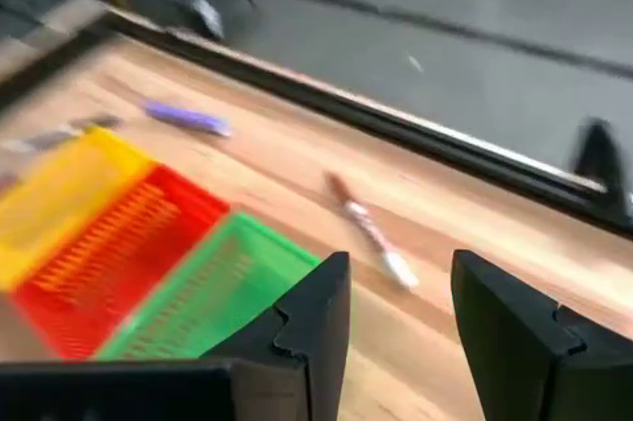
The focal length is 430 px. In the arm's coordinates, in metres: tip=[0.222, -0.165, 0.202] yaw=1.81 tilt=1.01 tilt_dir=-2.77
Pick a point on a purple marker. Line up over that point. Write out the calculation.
Purple marker: at (188, 119)
Going straight down, the gripper lands at: (446, 414)
Gap right in the image: about -0.255 m
Gap up in the image: about 0.306 m
Image right, in the arm's axes = (cos(yaw), sin(yaw)) = (cos(1.81), sin(1.81)) = (-0.237, 0.972)
Image up, in the arm's axes = (-sin(yaw), cos(yaw)) = (-0.972, -0.237)
Move = gap right * image right + gap up * image up = -0.255 * (-0.237, 0.972) + 0.306 * (-0.972, -0.237) = (-0.237, -0.320) m
Target = tip + move = (0.222, -0.165) + (-0.237, -0.320) = (-0.015, -0.485) m
Distance to move = sqrt((-0.237)^2 + (-0.320)^2) = 0.398 m
Lined up before moving (within 0.02 m)? 0.398 >= 0.02, so no
